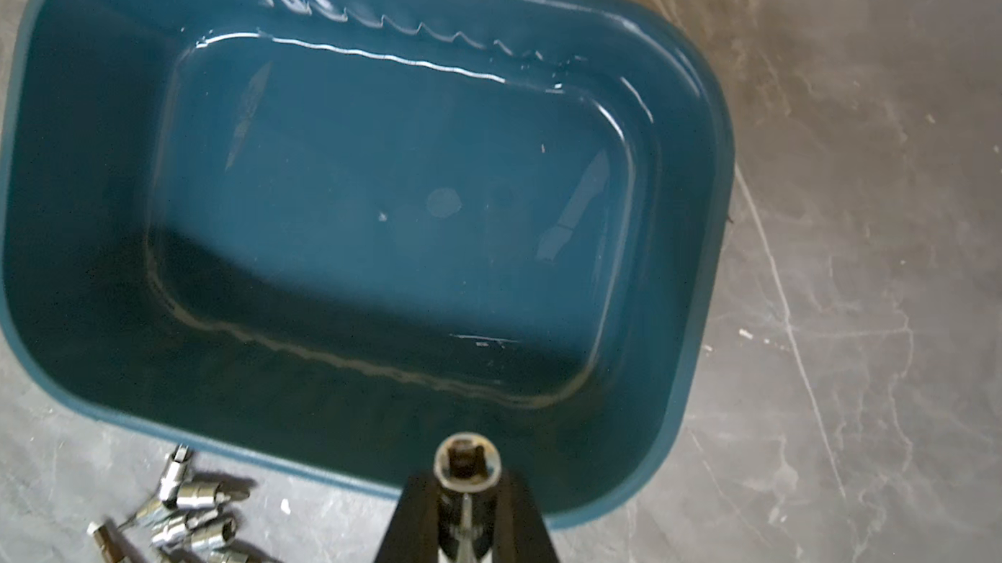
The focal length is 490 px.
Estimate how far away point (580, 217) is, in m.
0.22
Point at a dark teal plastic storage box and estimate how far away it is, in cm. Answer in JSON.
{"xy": [715, 203], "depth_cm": 15.8}
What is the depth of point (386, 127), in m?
0.23
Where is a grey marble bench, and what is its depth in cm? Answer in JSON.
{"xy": [874, 344], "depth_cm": 21.4}
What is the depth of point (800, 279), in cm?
21.6
